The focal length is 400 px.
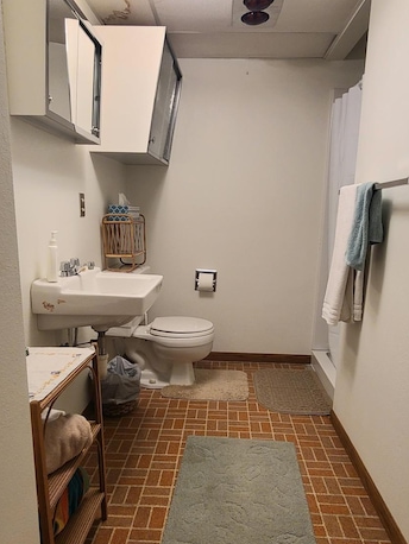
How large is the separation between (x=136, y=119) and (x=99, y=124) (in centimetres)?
33

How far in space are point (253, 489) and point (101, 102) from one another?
220cm

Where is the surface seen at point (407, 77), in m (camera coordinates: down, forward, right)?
(-0.75, 1.65, 0.80)

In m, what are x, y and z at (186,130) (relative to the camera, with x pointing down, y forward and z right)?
(-1.07, 3.19, -0.14)

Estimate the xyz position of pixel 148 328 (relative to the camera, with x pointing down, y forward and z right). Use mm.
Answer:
(431, 2848, -411)

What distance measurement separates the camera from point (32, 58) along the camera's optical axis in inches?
57.4

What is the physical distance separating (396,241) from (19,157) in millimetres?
1552

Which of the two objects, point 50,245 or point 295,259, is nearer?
point 50,245

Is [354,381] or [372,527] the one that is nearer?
[372,527]

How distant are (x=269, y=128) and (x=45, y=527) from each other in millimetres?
2939

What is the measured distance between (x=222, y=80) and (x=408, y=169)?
1966mm

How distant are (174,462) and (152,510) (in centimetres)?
35

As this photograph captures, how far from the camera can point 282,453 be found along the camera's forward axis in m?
2.07

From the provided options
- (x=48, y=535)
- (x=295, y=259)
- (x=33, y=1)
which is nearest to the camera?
(x=48, y=535)

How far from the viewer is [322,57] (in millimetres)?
3078

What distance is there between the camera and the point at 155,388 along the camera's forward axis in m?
2.82

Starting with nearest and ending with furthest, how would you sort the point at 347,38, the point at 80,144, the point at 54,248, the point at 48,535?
the point at 48,535 → the point at 54,248 → the point at 80,144 → the point at 347,38

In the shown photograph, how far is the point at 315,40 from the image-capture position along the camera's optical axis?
2.78 meters

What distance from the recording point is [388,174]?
70.8 inches

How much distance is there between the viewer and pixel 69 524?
1.36 m

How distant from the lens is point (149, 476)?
1.86 metres

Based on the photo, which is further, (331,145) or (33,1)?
(331,145)

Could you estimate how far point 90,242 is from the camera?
2444 millimetres
